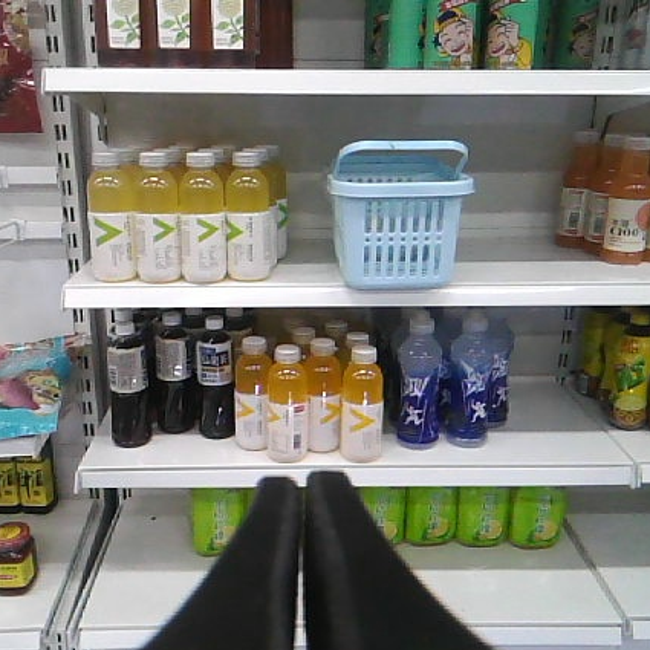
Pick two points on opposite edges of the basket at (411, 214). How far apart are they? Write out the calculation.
Real span ≈ 17.2 cm
Edges: (334, 214), (459, 214)
Apparent span = 459 − 334 = 125 px
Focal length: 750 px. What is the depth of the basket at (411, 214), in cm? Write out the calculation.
Distance = focal length × real span / apparent span = 750 × 17.2 / 125 = 103.2 cm
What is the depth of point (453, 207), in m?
1.028
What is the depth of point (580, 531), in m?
1.458
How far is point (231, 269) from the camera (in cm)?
111.0
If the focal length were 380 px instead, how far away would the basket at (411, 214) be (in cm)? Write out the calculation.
Distance = focal length × real span / apparent span = 380 × 17.2 / 125 = 52.3 cm
